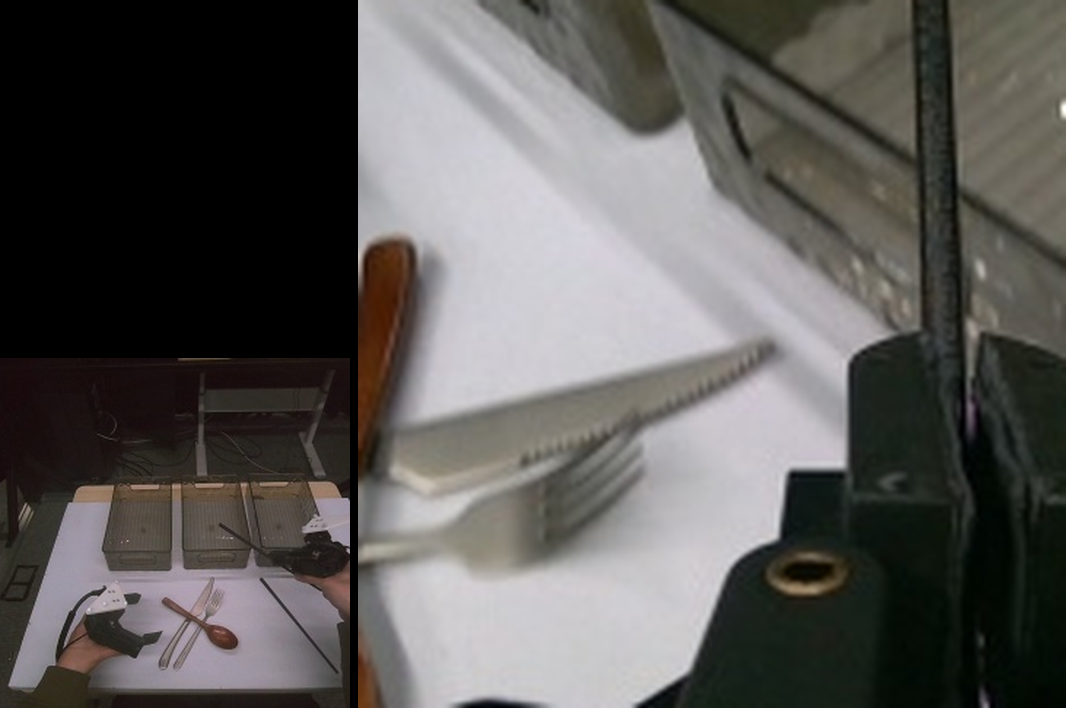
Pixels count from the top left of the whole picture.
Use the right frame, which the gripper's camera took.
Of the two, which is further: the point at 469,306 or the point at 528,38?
the point at 528,38

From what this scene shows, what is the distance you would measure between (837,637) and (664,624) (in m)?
0.176

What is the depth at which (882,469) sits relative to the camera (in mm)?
76

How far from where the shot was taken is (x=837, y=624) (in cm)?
6.3

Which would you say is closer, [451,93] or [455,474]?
[455,474]

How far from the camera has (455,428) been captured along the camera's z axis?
27.4 cm

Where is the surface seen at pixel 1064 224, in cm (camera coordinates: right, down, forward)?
(9.8, -3.6, 26.5)

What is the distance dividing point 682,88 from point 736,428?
0.093m

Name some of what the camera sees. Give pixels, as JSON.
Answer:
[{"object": "thin black chopstick", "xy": [931, 70]}]

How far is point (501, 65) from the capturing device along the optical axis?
1.213 ft

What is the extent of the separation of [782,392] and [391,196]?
161mm

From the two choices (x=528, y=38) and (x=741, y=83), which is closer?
(x=741, y=83)

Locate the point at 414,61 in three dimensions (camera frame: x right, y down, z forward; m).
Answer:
(-0.109, -0.109, 0.385)

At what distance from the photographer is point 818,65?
12.18 inches

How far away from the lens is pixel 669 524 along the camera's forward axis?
24.5cm

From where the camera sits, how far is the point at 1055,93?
0.294 m

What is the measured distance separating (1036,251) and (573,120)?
0.208 metres

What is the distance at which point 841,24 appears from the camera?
0.305 metres
